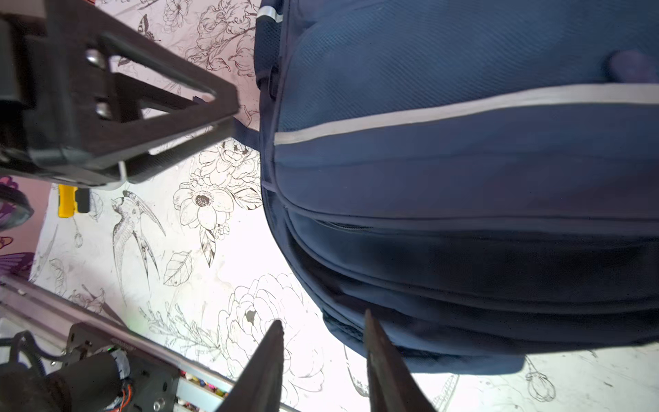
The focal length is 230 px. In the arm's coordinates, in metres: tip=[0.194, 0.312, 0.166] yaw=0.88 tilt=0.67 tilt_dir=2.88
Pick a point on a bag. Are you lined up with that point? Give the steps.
Bag: pixel (456, 142)
Going straight down, the gripper lands at: (351, 293)
Error right in the image ~ 0.064 m
Error up in the image ~ 0.083 m
Image right, in the arm's axes = (cos(yaw), sin(yaw)) = (cos(0.88), sin(0.88)) = (0.637, 0.771)
Image up, in the arm's axes = (-sin(yaw), cos(yaw)) = (-0.771, 0.637)
Move = error right * image right + error up * image up = 0.064 * (0.637, 0.771) + 0.083 * (-0.771, 0.637) = (-0.023, 0.102) m
Goal = tip + move = (0.194, 0.312) + (-0.023, 0.102) = (0.171, 0.414) m
Distance to move = sqrt((-0.023)**2 + 0.102**2) = 0.105 m
Lined up (within 0.02 m)? 0.105 >= 0.02, so no
